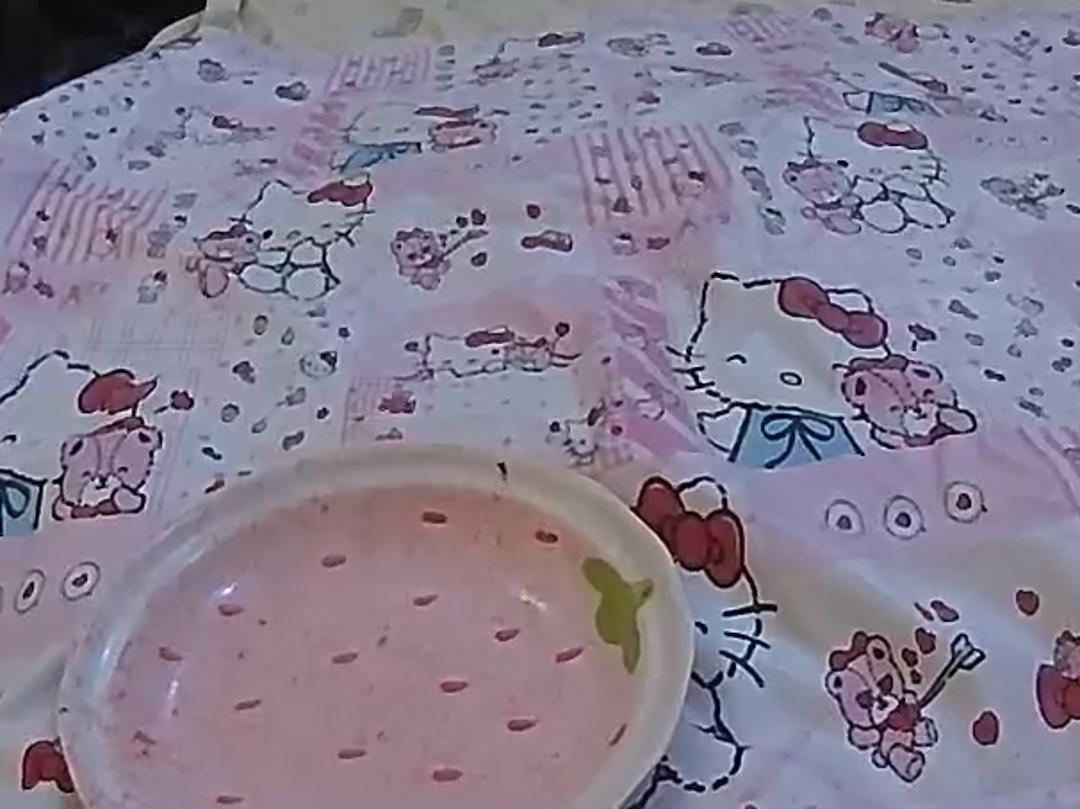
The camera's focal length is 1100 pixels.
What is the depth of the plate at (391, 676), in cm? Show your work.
Actual size ≈ 19.6 cm
Opposite edges: (70, 762), (685, 608)
Size in pixels = √((685 − 70)² + (762 − 608)²) = 634 px
Distance = focal length × actual size / size in pixels = 1100 × 19.6 / 634 = 34.0 cm
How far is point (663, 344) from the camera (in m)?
0.474
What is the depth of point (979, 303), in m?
0.467
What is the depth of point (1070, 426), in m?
0.389
